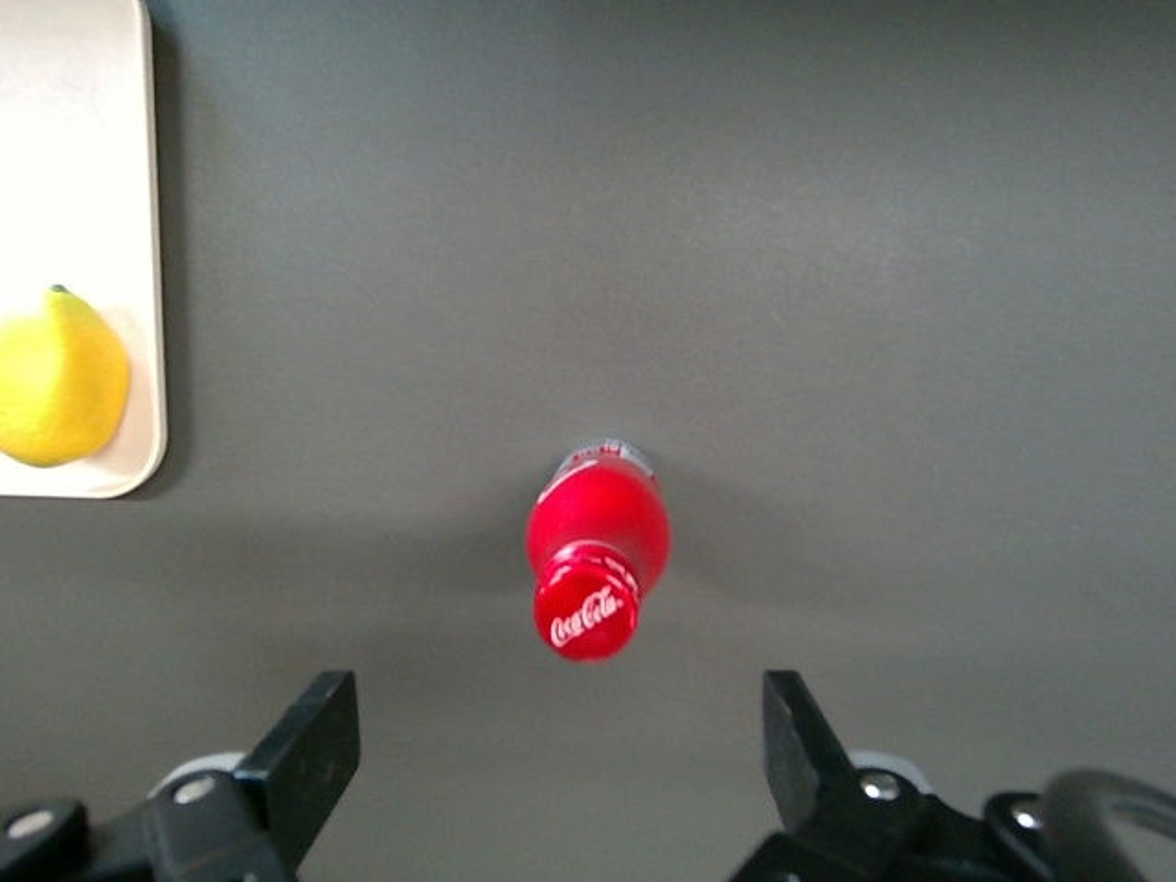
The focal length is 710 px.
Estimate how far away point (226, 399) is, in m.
0.354
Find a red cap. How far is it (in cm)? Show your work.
Location: (585, 596)
Edge pixels: (587, 542), (587, 660)
Apparent size = 660 - 542 = 118 px
Real size ~ 3.1 cm
Depth = focal length * real size / apparent size = 710 * 3.1 / 118 = 18.7 cm
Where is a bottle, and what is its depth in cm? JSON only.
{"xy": [598, 528], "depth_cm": 21.7}
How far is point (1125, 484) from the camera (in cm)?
34.8
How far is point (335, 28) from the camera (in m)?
0.335
